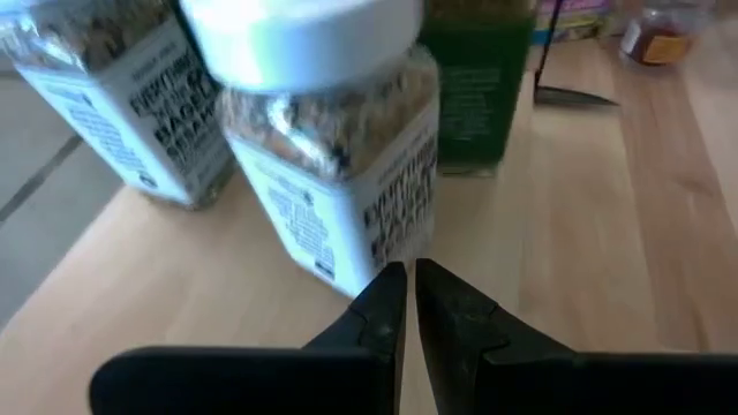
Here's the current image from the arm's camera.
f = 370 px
Say which is nearer to the lens: the spot at pixel (639, 198) or the spot at pixel (187, 50). Reply in plain English. Going with the spot at pixel (187, 50).
Please compute the straight-line distance between the spot at pixel (639, 198) and the spot at pixel (42, 378). (Unit: centimeters) Reply in plain English. About 28.6 centimetres.
Check: the spot at pixel (42, 378) nearer than 10 centimetres to camera? no
how far away is the spot at pixel (137, 23) from the camera in this shot
(Unit: centimeters) Reply in plain English. Somewhere near 11.8 centimetres.
Report the point-to-point distance between the spot at pixel (57, 210) and the spot at pixel (230, 321). (Unit: centimeters) Reply in plain English. It's about 168.4 centimetres.
Kindly provide the distance between the spot at pixel (187, 50) and the spot at pixel (137, 23). (Unit: centimeters) Reply in plain English. Around 2.0 centimetres.
Find the distance between the spot at pixel (230, 321) and the camera. (Unit: centimeters) Reply in plain English. Its depth is about 14.0 centimetres.
Camera-wise, the spot at pixel (258, 200) or the spot at pixel (57, 210), which is closer? Reply in plain English. The spot at pixel (258, 200) is closer.
